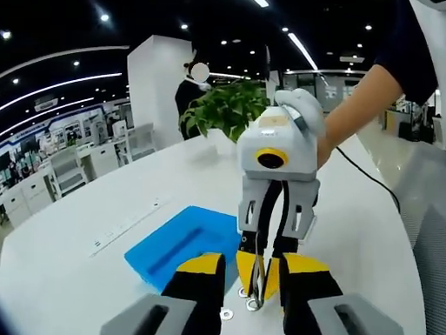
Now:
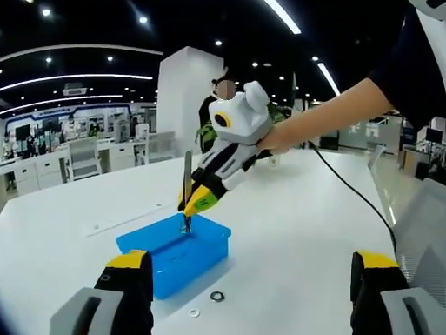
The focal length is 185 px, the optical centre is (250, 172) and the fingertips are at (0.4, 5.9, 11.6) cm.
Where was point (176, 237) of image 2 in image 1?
[186, 236]
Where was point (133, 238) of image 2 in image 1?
[142, 249]
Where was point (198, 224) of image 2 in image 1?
[204, 217]
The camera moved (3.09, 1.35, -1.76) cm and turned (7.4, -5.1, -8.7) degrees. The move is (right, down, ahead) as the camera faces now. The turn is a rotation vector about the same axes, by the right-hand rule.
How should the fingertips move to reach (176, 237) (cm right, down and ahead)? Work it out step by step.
Match in image 1: (186, 236)
Lens distortion: too large to triangulate
Estimated depth ≈ 32.7 cm
Right of the camera ≈ -14.6 cm
Down from the camera ≈ 12.9 cm
From the fingertips = (right, down, depth) − fingertips = (-14.6, 12.9, 32.7) − (0.4, 5.9, 11.6) = (-15.0, 7.0, 21.1) cm
Between the fingers? no
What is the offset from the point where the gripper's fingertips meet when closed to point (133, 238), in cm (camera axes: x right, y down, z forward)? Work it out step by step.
Match in image 1: (142, 249)
Lens distortion: too large to triangulate
Estimated depth ≈ 25.2 cm
Right of the camera ≈ -19.9 cm
Down from the camera ≈ 11.2 cm
From the fingertips = (right, down, depth) − fingertips = (-19.9, 11.2, 25.2) − (0.4, 5.9, 11.6) = (-20.3, 5.3, 13.6) cm
Between the fingers? no
